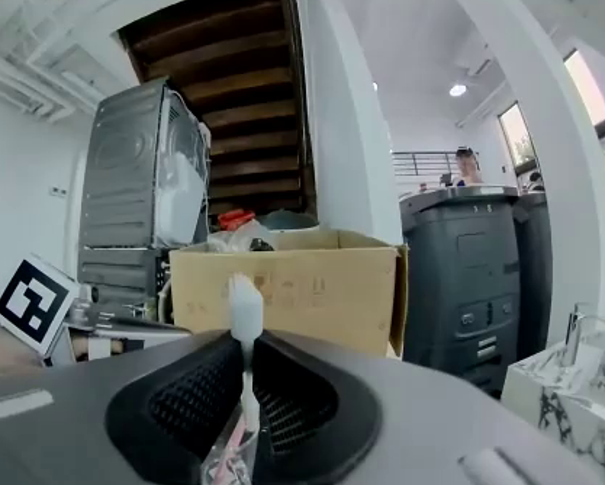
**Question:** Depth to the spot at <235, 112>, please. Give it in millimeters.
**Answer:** 1636 mm

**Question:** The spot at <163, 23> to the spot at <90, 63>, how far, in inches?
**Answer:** 32.2 in

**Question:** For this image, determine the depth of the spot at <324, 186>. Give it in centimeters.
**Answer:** 181.8 cm

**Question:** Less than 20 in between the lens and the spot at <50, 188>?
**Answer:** nope

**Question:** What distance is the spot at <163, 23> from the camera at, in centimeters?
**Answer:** 92.9 cm

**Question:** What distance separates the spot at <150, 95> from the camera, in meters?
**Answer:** 0.743 m

